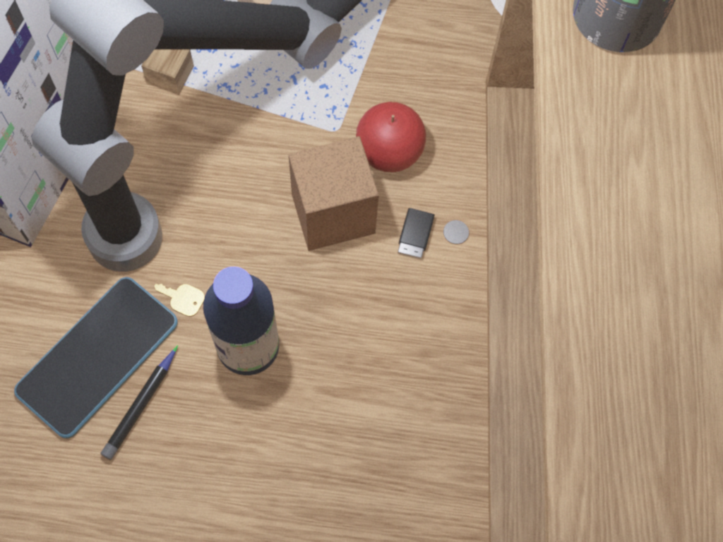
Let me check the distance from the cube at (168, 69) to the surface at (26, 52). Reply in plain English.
The distance from the cube at (168, 69) to the surface at (26, 52) is 19.8 centimeters.
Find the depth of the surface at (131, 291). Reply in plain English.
In camera coordinates, the surface at (131, 291) has a depth of 100.9 centimeters.
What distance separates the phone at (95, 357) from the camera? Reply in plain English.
The phone at (95, 357) sits 98.7 centimeters from the camera.
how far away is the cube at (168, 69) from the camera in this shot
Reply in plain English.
The camera sees the cube at (168, 69) at a depth of 106.0 centimeters.
